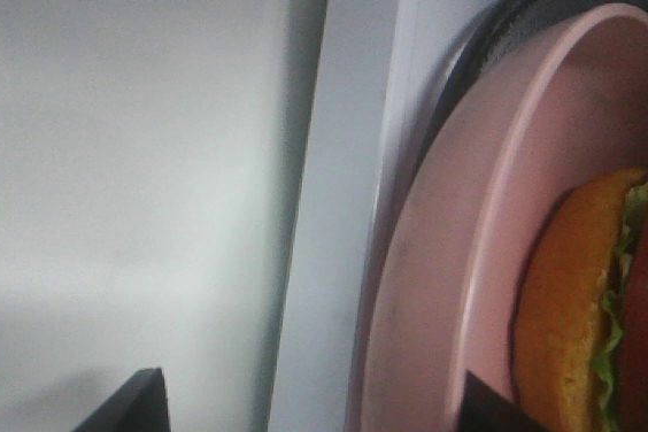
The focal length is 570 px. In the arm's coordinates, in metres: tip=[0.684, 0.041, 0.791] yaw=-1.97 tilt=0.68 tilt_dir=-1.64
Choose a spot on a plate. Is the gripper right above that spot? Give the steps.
Plate: pixel (554, 117)
Where the gripper would land: (163, 342)
Gap right in the picture ≈ 0.115 m
Gap up in the picture ≈ 0.065 m
Picture right, in the arm's axes = (cos(yaw), sin(yaw)) = (cos(-1.97), sin(-1.97)) = (-0.389, -0.921)
Picture up, in the arm's axes = (-sin(yaw), cos(yaw)) = (0.921, -0.389)
Move = gap right * picture right + gap up * picture up = 0.115 * (-0.389, -0.921) + 0.065 * (0.921, -0.389) = (0.015, -0.131) m
New position = tip + move = (0.684, 0.041) + (0.015, -0.131) = (0.699, -0.090) m
Length of the move = sqrt(0.015^2 + (-0.131)^2) = 0.132 m
Lined up (within 0.02 m)? 0.132 >= 0.02, so no
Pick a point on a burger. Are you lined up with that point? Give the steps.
Burger: pixel (580, 324)
Where the gripper would land: (163, 342)
Gap right in the picture ≈ 0.114 m
Gap up in the picture ≈ 0.000 m
Picture right, in the arm's axes = (cos(yaw), sin(yaw)) = (cos(-1.97), sin(-1.97)) = (-0.389, -0.921)
Picture up, in the arm's axes = (-sin(yaw), cos(yaw)) = (0.921, -0.389)
Move = gap right * picture right + gap up * picture up = 0.114 * (-0.389, -0.921) + 0.000 * (0.921, -0.389) = (-0.044, -0.105) m
New position = tip + move = (0.684, 0.041) + (-0.044, -0.105) = (0.640, -0.064) m
Length of the move = sqrt((-0.044)^2 + (-0.105)^2) = 0.114 m
Lined up (within 0.02 m)? 0.114 >= 0.02, so no
